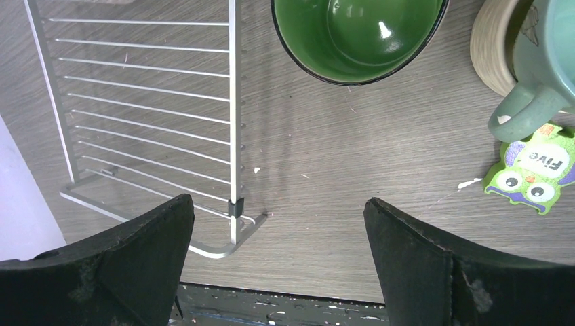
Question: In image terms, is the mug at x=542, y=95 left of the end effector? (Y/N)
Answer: N.

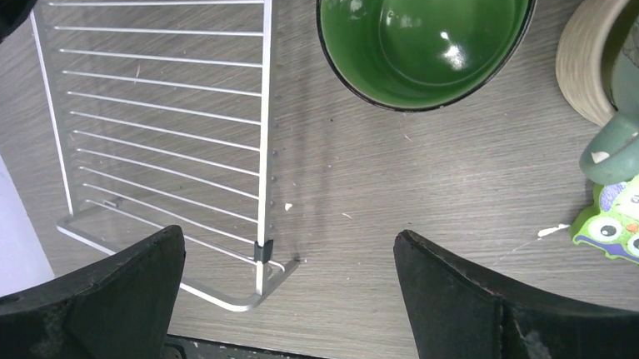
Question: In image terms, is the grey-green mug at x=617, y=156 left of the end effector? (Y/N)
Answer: N.

